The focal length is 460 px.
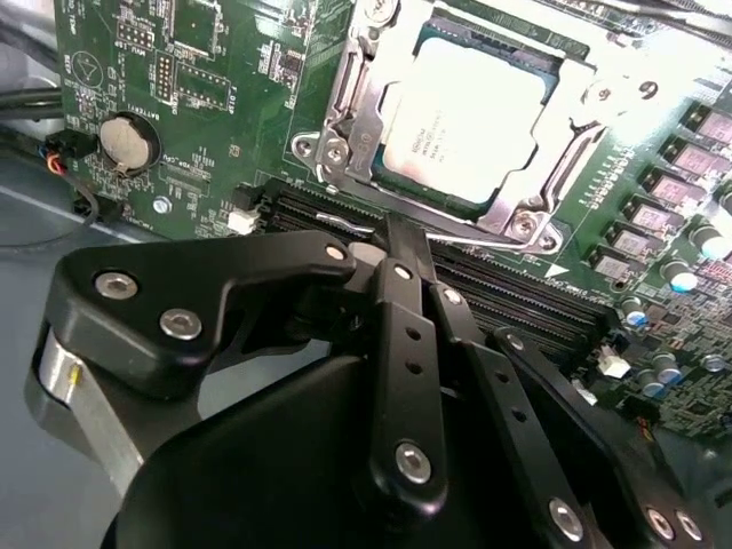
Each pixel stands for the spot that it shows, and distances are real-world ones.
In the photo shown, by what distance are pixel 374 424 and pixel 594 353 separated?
13.5cm

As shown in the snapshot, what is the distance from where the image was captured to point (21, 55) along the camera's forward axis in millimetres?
183

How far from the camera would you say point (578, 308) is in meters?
0.17

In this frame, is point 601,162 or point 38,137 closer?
point 601,162

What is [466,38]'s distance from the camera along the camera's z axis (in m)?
0.13

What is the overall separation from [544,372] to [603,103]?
81mm

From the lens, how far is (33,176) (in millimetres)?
203

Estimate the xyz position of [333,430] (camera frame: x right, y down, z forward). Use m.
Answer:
(-0.005, 0.025, 0.071)

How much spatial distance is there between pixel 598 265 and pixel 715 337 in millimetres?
60

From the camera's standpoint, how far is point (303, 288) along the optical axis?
0.339ft

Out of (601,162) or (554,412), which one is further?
(601,162)

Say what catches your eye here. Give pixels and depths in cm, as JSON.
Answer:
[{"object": "green motherboard", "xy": [219, 69], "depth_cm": 15.4}, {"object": "cpu", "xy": [469, 120], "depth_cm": 13.9}, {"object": "metal-framed socket", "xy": [344, 127], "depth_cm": 15.2}]

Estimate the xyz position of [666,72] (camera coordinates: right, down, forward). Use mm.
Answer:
(86, -57, 127)

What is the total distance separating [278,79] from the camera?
152 millimetres

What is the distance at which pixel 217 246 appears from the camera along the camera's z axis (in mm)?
92

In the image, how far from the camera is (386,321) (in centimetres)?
9.1

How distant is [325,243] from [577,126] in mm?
88

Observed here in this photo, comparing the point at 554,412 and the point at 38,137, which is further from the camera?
the point at 38,137
